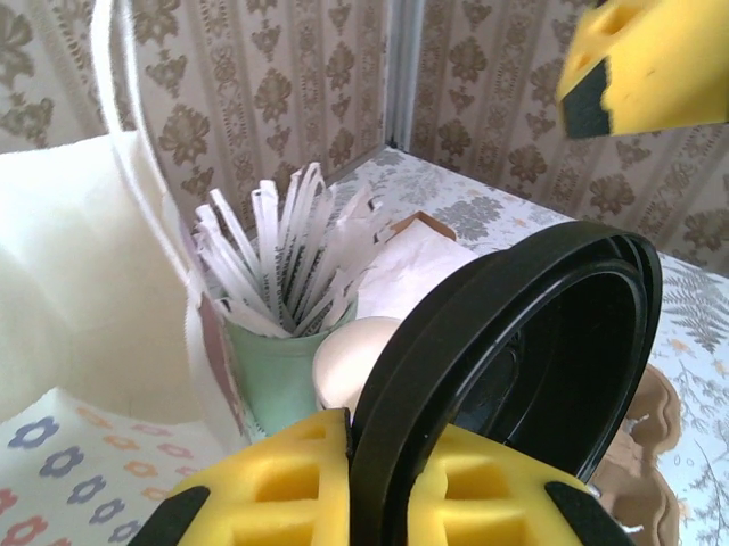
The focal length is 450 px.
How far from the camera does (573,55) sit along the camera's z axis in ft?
0.422

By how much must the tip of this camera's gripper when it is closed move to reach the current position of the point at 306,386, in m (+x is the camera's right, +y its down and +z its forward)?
(-0.050, 0.054, 0.255)

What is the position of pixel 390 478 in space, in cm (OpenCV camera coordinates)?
(0.3, 2.9, 6.3)

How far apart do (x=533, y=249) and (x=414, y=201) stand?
0.639m

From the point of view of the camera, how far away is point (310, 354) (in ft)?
1.053

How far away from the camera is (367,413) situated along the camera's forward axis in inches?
3.00

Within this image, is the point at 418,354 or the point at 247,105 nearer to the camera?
the point at 418,354

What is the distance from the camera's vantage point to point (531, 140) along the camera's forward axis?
0.725 meters

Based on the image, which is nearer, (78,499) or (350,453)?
(350,453)

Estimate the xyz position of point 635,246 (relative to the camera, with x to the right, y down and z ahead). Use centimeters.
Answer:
(5.3, -0.5, 8.7)

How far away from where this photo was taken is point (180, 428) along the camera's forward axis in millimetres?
150

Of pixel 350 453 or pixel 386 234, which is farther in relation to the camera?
pixel 386 234

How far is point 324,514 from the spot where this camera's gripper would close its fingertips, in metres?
0.037

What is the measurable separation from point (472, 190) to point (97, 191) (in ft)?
1.863

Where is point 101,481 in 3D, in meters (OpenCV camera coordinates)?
(-0.113, 0.088, 0.186)

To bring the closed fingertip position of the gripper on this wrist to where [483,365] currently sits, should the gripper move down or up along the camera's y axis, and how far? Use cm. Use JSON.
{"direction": "up", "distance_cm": 2.1}

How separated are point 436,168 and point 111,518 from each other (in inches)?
26.84

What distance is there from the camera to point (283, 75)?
1.935ft

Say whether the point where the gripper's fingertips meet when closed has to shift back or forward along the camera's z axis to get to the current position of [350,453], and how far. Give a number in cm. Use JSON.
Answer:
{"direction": "back", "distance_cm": 1.8}

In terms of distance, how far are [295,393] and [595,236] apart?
1.021 feet

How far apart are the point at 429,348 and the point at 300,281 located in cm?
32.3

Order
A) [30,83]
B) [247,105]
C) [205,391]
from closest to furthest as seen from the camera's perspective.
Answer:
[205,391]
[30,83]
[247,105]

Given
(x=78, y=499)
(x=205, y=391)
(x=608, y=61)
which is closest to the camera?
(x=608, y=61)

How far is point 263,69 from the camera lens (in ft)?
1.835

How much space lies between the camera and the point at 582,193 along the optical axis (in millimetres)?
722

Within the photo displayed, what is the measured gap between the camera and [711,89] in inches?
5.19
